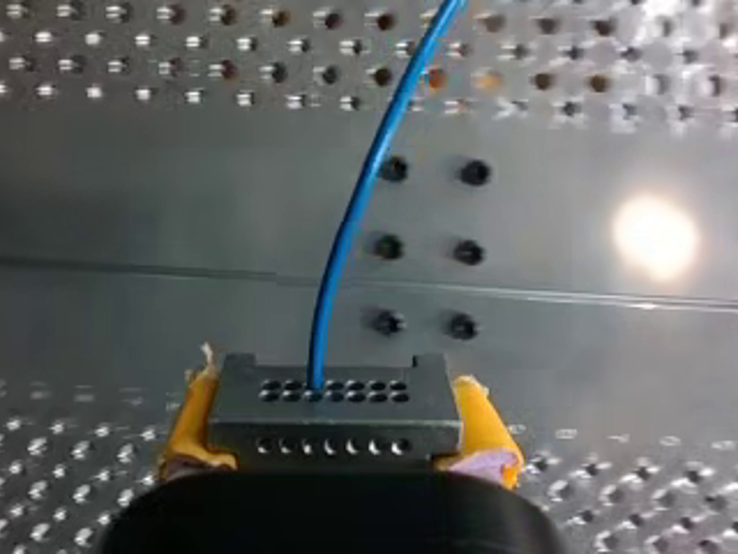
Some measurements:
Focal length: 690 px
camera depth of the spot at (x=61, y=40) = 0.268m
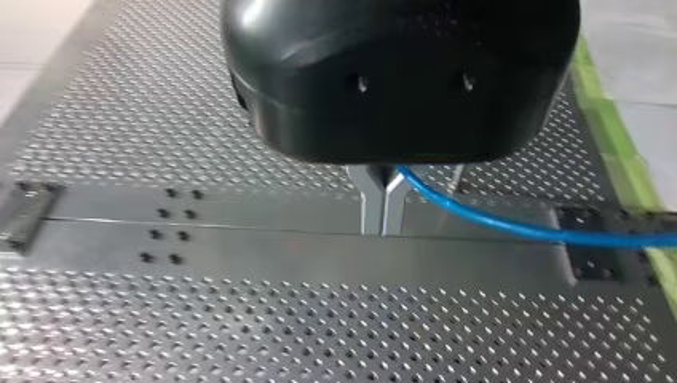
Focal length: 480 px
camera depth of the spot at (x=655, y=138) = 0.656m
